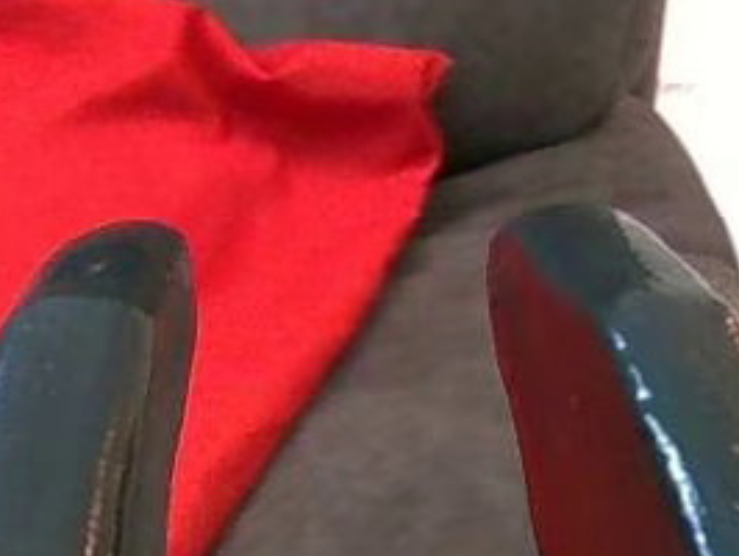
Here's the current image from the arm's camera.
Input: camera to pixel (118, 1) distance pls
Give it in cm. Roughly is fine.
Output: 47 centimeters
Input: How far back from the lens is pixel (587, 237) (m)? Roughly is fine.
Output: 0.09 meters
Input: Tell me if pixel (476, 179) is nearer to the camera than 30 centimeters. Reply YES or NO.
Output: NO
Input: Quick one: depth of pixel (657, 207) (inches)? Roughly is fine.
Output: 20 inches
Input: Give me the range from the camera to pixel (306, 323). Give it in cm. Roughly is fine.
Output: 42 centimeters
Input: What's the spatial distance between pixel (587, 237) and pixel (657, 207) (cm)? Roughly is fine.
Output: 44 centimeters
